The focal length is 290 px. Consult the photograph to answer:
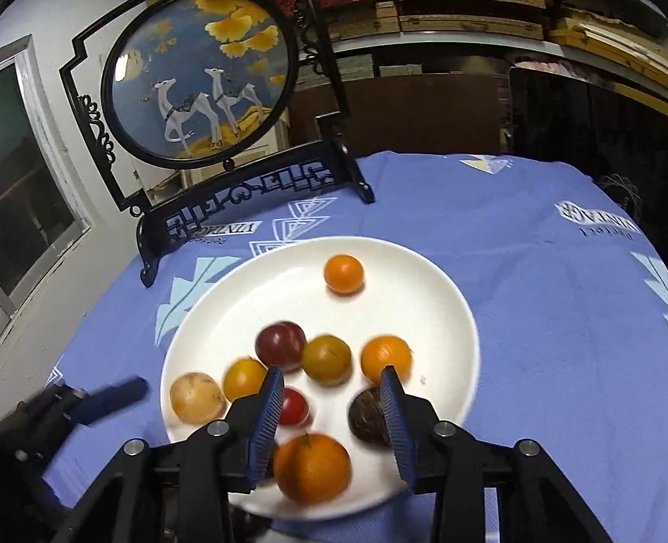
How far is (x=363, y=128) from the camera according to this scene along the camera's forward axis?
1051mm

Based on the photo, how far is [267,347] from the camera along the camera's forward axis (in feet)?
0.672

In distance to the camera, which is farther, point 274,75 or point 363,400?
point 274,75

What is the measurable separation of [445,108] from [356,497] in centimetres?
112.8

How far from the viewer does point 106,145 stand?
0.327 m

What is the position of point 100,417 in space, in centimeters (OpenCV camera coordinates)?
(-14.1, 8.3, 11.6)

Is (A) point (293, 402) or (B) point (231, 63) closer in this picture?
(A) point (293, 402)

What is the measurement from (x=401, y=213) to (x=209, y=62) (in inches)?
14.05

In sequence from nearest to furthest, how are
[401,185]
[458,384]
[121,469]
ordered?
[121,469] → [458,384] → [401,185]

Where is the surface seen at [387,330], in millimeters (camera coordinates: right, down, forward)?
(44, 48, 234)

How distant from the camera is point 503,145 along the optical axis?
88.5 cm

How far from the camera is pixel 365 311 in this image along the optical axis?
0.256 m

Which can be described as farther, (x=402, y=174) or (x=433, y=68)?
(x=433, y=68)

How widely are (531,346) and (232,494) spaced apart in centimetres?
24.5

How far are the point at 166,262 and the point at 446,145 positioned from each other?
39.42 inches

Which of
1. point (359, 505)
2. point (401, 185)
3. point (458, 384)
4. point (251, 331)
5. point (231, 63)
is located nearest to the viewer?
point (359, 505)

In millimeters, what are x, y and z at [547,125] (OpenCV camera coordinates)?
(721, -520, 703)

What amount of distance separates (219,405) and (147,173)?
143.5 cm

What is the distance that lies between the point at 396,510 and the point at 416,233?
0.954ft

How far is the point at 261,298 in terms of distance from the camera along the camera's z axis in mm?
292

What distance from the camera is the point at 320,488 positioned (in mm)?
122

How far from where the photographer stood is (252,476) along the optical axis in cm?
5.9

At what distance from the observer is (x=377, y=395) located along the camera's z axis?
0.165m
